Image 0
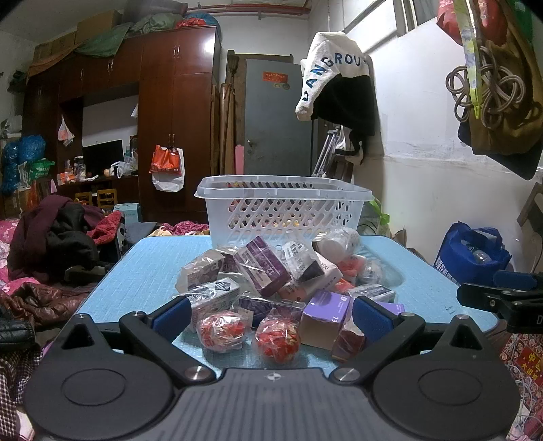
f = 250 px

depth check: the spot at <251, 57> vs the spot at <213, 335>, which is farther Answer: the spot at <251, 57>
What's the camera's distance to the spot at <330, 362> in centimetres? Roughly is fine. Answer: 22cm
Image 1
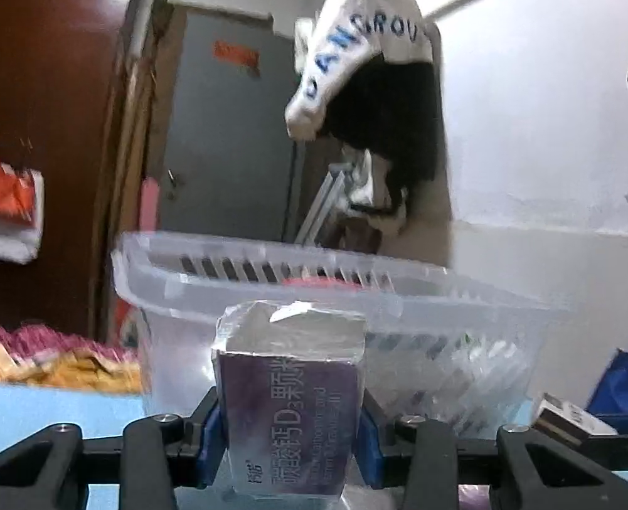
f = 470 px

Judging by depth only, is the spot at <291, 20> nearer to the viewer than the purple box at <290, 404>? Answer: nope
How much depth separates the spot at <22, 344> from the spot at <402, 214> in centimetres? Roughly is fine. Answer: 48cm
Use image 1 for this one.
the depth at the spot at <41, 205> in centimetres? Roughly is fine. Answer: 197cm
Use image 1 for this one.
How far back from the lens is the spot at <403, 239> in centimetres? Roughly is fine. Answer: 154cm
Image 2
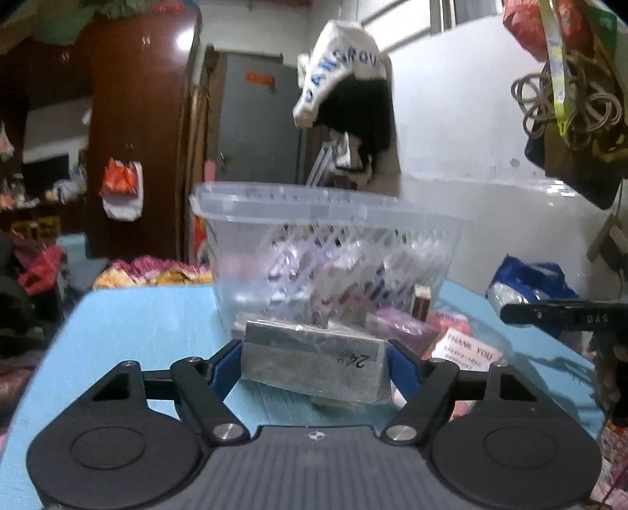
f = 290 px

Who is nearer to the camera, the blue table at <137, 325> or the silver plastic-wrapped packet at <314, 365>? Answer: the silver plastic-wrapped packet
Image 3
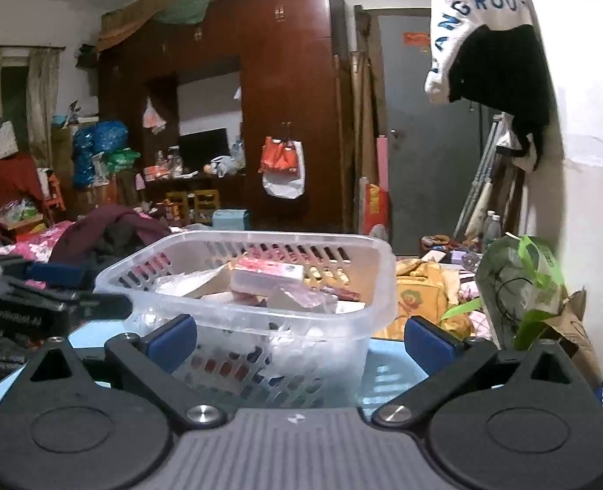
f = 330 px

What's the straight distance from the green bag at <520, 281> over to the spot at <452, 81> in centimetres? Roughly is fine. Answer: 68cm
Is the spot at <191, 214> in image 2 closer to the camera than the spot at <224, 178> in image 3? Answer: yep
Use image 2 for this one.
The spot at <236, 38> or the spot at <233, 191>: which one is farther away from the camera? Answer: the spot at <236, 38>
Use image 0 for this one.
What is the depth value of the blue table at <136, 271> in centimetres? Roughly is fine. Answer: 37cm
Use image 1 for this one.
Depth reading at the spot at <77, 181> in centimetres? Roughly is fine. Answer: 206cm
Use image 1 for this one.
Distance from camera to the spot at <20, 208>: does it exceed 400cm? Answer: nope
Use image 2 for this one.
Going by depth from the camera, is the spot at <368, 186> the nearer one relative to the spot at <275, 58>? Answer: yep
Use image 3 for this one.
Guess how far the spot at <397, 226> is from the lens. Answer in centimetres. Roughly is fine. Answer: 260cm
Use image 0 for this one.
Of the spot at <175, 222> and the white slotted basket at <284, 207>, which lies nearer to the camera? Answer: the white slotted basket at <284, 207>
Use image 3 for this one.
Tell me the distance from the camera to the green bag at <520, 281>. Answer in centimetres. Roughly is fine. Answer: 80cm
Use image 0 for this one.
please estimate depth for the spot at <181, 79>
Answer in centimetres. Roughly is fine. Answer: 203cm
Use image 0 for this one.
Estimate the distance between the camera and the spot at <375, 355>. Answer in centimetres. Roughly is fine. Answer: 7cm
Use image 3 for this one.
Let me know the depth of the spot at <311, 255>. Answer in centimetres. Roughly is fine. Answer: 40cm
